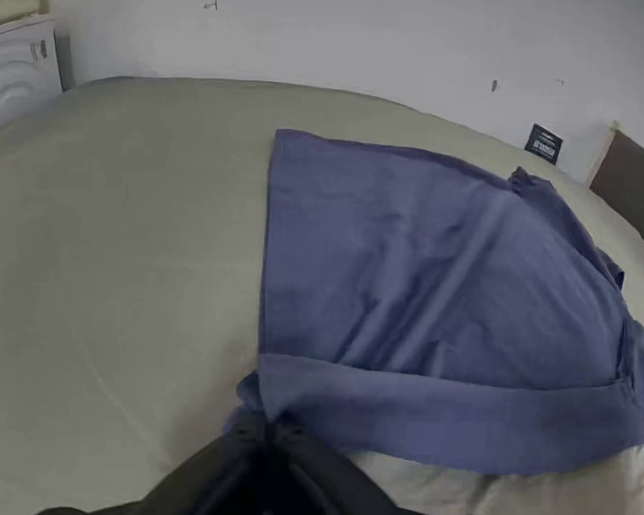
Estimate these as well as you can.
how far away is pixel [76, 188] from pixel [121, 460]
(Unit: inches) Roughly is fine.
approx 12 inches
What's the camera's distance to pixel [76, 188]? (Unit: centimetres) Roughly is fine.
Looks like 26 centimetres.
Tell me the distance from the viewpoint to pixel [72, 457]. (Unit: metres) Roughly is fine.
It's about 0.09 metres away.
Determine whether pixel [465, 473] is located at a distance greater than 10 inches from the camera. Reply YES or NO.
NO
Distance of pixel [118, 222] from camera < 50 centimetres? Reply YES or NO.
YES
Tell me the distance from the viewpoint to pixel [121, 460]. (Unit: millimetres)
It's 102 millimetres away.
